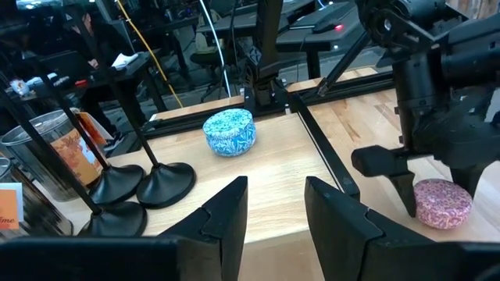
quick one: does the orange label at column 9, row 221 have to move left or right to line up with the gripper?

Right

Approaching the metal tin at column 45, row 222: gripper up or down in frame?

Down

gripper too close to the metal tin at column 45, row 222. which way should it move sideways, left or right?

Right

